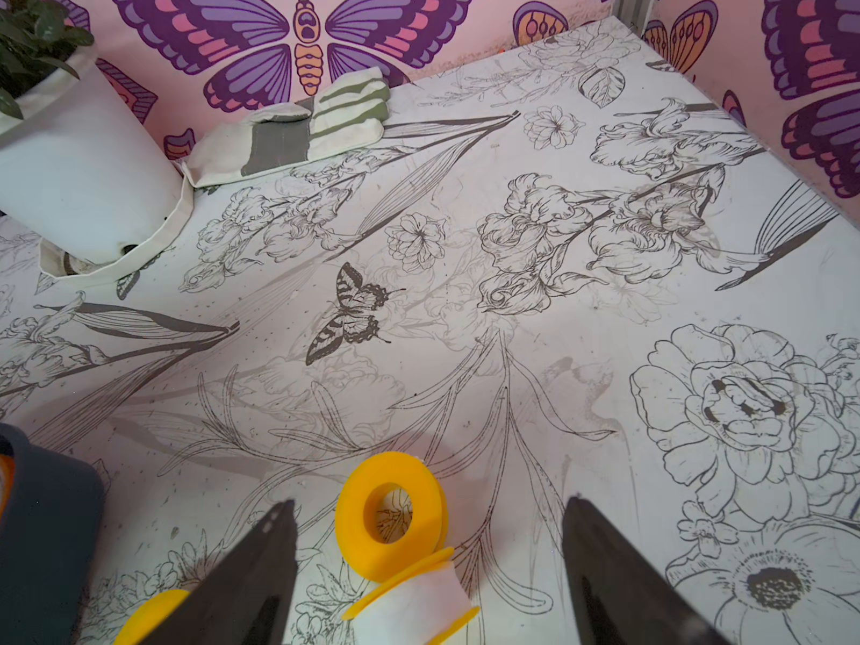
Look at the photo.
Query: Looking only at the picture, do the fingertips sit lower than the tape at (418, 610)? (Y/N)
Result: N.
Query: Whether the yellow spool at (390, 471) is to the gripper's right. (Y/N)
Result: N.
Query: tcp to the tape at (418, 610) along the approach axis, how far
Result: 19 millimeters.
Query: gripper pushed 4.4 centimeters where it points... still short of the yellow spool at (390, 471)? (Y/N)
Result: Y.
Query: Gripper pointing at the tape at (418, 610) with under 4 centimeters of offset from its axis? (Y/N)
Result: N.
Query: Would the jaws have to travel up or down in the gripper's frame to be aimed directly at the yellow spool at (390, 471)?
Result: Down.
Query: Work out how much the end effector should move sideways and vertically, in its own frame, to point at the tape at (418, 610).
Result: Left: 5 millimeters; down: 77 millimeters.
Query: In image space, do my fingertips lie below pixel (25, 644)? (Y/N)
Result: N.
